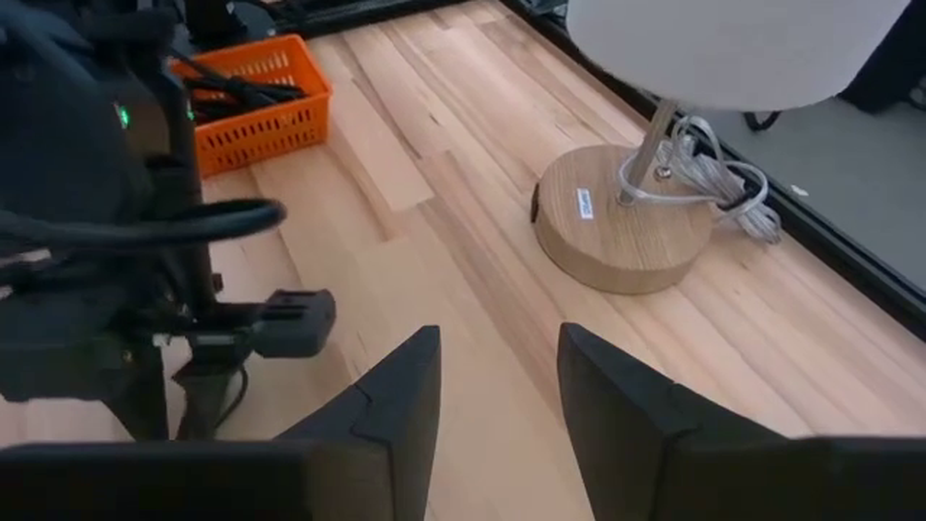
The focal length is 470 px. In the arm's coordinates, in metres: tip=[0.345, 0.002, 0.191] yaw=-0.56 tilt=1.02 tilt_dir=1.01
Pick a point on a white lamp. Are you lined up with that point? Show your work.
White lamp: pixel (738, 55)
Where the gripper would land, going straight down: (474, 510)
Error right in the picture ≈ 0.110 m
Error up in the picture ≈ 0.142 m
Picture right, in the arm's axes = (cos(yaw), sin(yaw)) = (cos(-0.56), sin(-0.56)) = (0.847, -0.531)
Picture up, in the arm's axes = (-sin(yaw), cos(yaw)) = (0.531, 0.847)
Move = error right × picture right + error up × picture up = 0.110 × (0.847, -0.531) + 0.142 × (0.531, 0.847) = (0.169, 0.062) m
Target = tip + move = (0.345, 0.002) + (0.169, 0.062) = (0.514, 0.064) m
Distance to move = √(0.169² + 0.062²) = 0.180 m
Lined up (within 0.02 m)? 0.180 ≥ 0.02, so no
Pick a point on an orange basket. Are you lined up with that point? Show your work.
Orange basket: pixel (239, 139)
Where the gripper would land, going straight down: (474, 510)
Error right in the picture ≈ -0.201 m
Error up in the picture ≈ 0.280 m
Picture right, in the arm's axes = (cos(yaw), sin(yaw)) = (cos(-0.56), sin(-0.56)) = (0.847, -0.531)
Picture up, in the arm's axes = (-sin(yaw), cos(yaw)) = (0.531, 0.847)
Move = error right × picture right + error up × picture up = -0.201 × (0.847, -0.531) + 0.280 × (0.531, 0.847) = (-0.022, 0.344) m
Target = tip + move = (0.345, 0.002) + (-0.022, 0.344) = (0.323, 0.346) m
Distance to move = √((-0.022)² + 0.344²) = 0.345 m
Lined up (within 0.02 m)? 0.345 ≥ 0.02, so no
